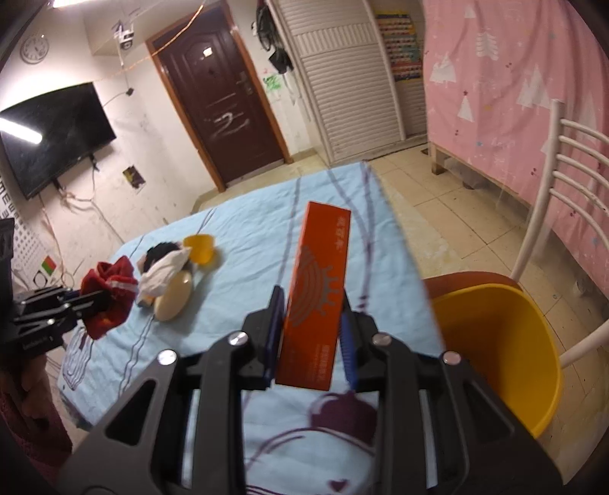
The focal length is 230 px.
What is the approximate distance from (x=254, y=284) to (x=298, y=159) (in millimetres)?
2431

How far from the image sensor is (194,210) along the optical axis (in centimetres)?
231.5

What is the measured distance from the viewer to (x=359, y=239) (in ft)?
0.718

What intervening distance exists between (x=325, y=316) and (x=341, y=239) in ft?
0.125

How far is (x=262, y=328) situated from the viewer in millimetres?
85

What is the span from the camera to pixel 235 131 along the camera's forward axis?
7.212 feet

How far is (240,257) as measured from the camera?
0.261 m

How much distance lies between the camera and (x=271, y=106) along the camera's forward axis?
2.078 m

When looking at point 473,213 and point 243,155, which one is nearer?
point 473,213

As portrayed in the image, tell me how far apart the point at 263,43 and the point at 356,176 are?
5.959 ft

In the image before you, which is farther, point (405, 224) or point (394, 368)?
point (405, 224)

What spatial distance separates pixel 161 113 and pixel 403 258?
264.3cm

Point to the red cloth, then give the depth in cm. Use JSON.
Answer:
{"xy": [118, 309], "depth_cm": 14.4}

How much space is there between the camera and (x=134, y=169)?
1439 mm

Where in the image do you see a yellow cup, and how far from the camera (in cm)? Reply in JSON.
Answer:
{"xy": [199, 248], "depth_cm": 26.3}

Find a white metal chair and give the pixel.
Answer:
[549, 182]

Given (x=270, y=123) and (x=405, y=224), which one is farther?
(x=270, y=123)

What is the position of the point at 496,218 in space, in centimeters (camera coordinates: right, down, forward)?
(110.6, -12.5, 104.5)

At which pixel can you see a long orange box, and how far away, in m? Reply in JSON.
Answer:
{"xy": [318, 289], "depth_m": 0.100}

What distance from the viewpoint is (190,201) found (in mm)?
2311

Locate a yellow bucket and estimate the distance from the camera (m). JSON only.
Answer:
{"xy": [495, 343], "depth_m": 0.269}

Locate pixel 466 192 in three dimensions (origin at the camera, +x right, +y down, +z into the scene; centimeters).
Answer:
(105.4, -31.9, 128.2)

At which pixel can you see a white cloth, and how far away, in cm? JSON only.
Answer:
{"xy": [164, 270], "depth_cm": 20.5}
